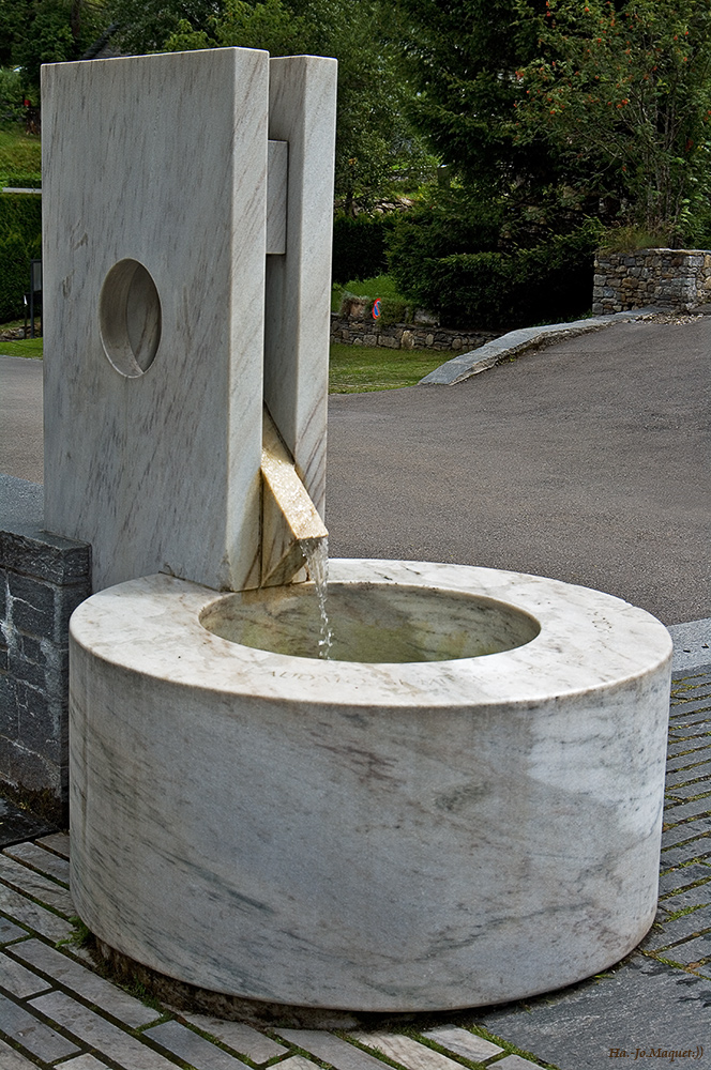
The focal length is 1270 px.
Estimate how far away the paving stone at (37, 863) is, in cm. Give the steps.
Opposite edges: (4, 850), (69, 882)
Real size ≈ 22.4 cm
Apparent size = √((69 − 4)² + (882 − 850)²) = 72 px
Depth = focal length × real size ÷ apparent size = 1270 × 22.4 ÷ 72 = 395.1 cm
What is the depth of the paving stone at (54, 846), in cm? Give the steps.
Opposite edges: (35, 841), (68, 858)
Real size ≈ 11.8 cm
Apparent size = √((68 − 35)² + (858 − 841)²) = 37 px
Depth = focal length × real size ÷ apparent size = 1270 × 11.8 ÷ 37 = 405.0 cm
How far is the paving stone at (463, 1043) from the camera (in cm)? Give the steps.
Opposite edges: (422, 1034), (503, 1051)
Real size ≈ 19.5 cm
Apparent size = √((503 − 422)² + (1051 − 1034)²) = 83 px
Depth = focal length × real size ÷ apparent size = 1270 × 19.5 ÷ 83 = 298.4 cm
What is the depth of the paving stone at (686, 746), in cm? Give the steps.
Opposite edges: (667, 751), (710, 741)
Real size ≈ 17.2 cm
Apparent size = √((710 − 667)² + (751 − 741)²) = 44 px
Depth = focal length × real size ÷ apparent size = 1270 × 17.2 ÷ 44 = 496.5 cm
